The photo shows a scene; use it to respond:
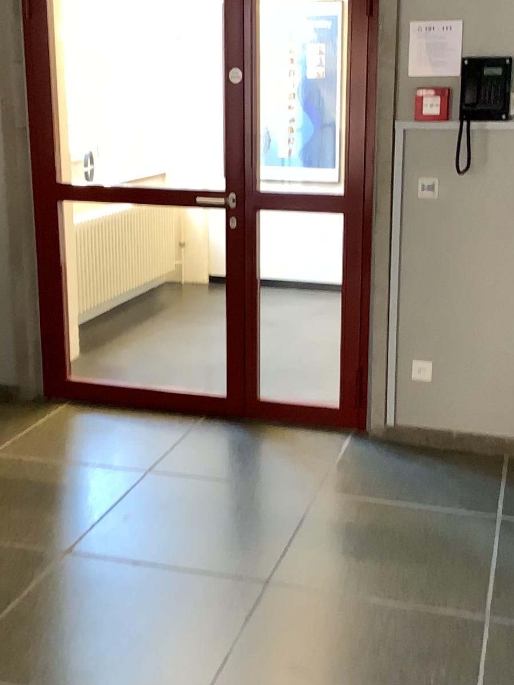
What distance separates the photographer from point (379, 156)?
12.6 feet

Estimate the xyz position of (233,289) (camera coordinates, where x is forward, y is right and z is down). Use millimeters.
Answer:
(4172, -108, -241)

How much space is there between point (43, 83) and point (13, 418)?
159cm

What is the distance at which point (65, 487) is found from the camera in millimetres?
3688

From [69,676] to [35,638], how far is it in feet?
0.73

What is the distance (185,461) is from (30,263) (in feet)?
4.40

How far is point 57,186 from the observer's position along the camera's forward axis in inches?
172

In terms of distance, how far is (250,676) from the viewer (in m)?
2.55

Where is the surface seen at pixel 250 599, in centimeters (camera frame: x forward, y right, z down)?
(292, -2, 80)

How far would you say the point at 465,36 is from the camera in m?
3.59

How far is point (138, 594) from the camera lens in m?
2.94

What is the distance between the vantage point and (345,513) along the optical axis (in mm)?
3456

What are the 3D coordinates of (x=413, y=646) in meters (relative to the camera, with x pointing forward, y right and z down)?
(2.66, 0.45, 0.86)

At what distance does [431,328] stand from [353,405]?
0.54 m

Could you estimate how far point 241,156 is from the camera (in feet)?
13.3

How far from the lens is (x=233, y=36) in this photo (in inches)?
154

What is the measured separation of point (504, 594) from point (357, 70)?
2167mm
